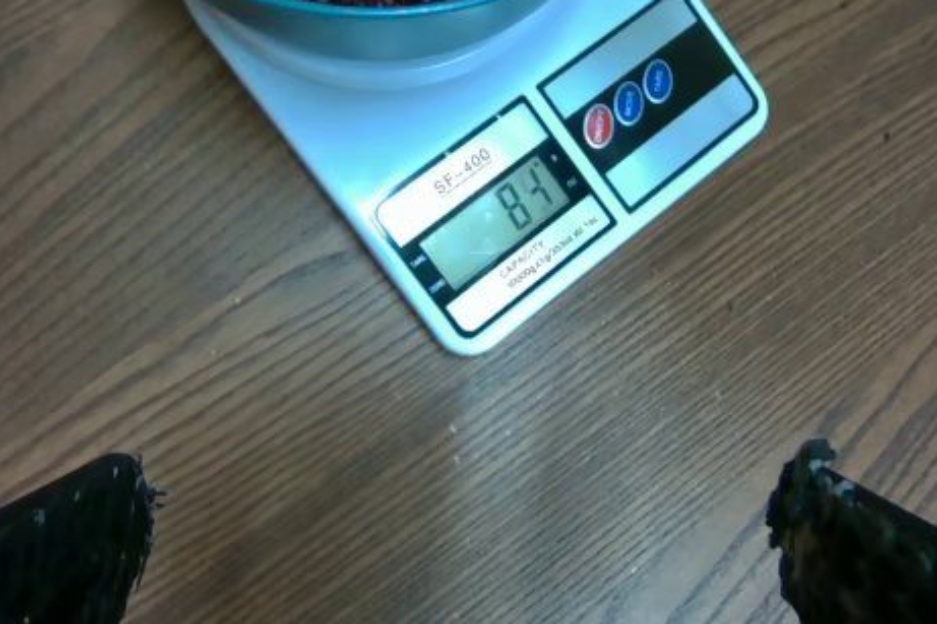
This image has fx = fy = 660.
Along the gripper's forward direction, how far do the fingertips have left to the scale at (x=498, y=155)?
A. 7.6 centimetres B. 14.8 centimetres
B. 14.8 centimetres
